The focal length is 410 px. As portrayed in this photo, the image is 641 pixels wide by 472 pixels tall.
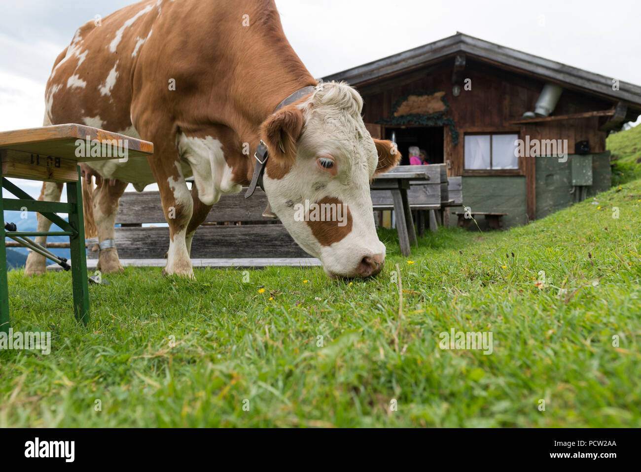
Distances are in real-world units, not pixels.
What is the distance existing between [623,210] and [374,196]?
11.1 feet

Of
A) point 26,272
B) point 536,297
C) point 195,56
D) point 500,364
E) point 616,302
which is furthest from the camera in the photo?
point 26,272

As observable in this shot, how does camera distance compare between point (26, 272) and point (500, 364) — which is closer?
point (500, 364)

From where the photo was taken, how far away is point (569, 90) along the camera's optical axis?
10266 millimetres

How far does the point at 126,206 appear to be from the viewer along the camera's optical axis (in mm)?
6008

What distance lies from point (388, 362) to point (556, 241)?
3.54 metres

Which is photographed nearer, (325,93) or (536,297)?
(536,297)

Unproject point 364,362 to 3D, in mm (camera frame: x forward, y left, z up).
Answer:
(1131, -120, -347)

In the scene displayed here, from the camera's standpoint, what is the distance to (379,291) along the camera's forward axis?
7.13 ft

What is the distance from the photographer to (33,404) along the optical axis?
3.75 feet

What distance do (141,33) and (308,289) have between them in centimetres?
298

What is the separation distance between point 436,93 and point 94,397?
11207mm

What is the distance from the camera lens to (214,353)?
4.66ft

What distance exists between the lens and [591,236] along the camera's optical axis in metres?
3.74

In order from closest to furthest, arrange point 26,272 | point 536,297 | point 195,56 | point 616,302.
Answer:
point 616,302, point 536,297, point 195,56, point 26,272

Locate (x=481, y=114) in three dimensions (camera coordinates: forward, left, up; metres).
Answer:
(10.83, -4.24, 3.21)

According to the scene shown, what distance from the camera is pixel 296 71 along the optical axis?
303cm

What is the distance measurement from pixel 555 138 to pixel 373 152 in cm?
967

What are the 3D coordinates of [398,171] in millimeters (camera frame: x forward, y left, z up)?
(6074, -1146, 954)

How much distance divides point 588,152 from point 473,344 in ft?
36.5

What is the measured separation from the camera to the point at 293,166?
2.76 metres

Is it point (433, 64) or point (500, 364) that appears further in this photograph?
point (433, 64)

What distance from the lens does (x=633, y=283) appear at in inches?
68.6
